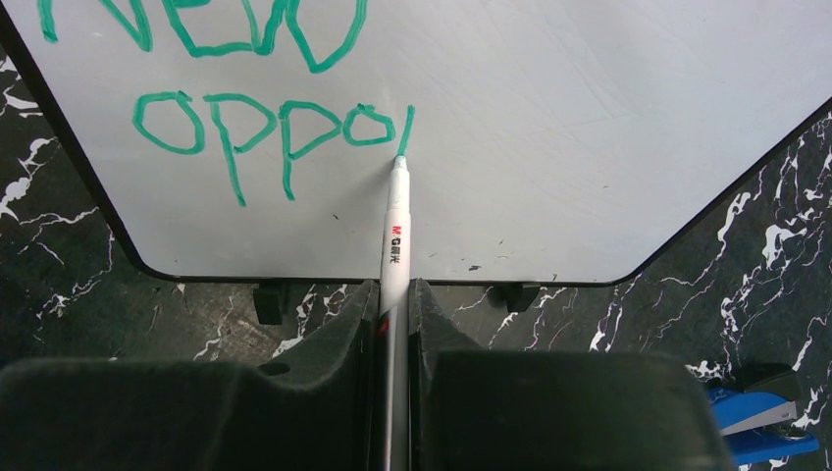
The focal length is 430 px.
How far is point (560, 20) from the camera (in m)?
0.134
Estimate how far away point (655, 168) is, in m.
0.194
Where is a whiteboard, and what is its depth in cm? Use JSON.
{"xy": [598, 108], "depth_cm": 16.4}
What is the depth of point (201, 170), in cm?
17.1
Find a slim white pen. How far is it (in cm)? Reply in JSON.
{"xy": [393, 401], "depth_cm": 10.9}
